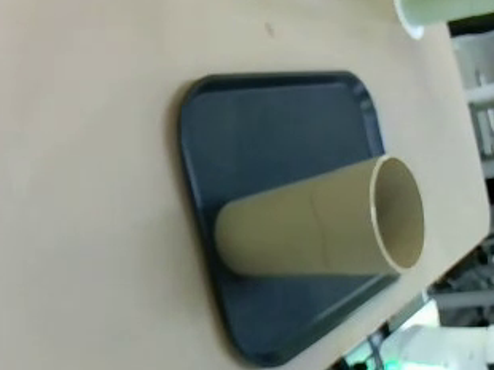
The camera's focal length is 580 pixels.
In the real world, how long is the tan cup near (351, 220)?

0.168m

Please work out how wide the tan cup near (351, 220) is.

0.071m

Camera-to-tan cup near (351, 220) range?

0.385m

